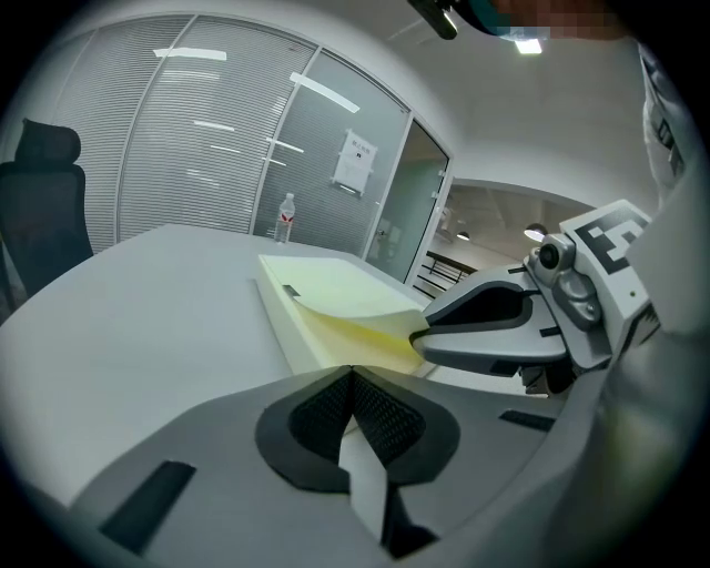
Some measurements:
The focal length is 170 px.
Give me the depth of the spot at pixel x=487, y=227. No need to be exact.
~3.6 m.
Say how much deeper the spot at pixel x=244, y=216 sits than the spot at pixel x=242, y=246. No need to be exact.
~0.5 m.
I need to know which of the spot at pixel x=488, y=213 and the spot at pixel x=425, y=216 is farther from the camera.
The spot at pixel x=488, y=213.
